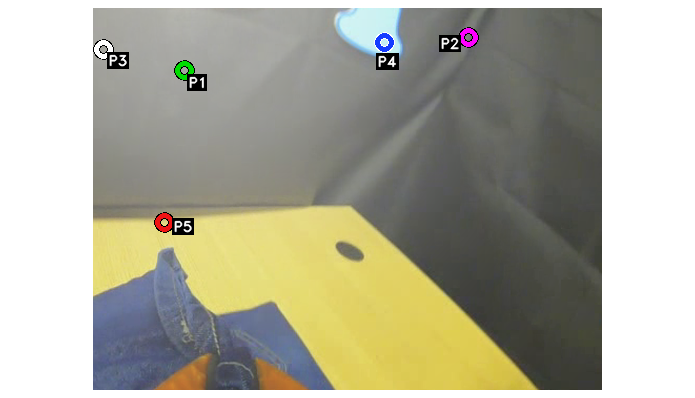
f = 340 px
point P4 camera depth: 19.2 inches
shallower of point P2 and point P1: Point P1
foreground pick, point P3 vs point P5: Point P3
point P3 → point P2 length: 25.5 inches
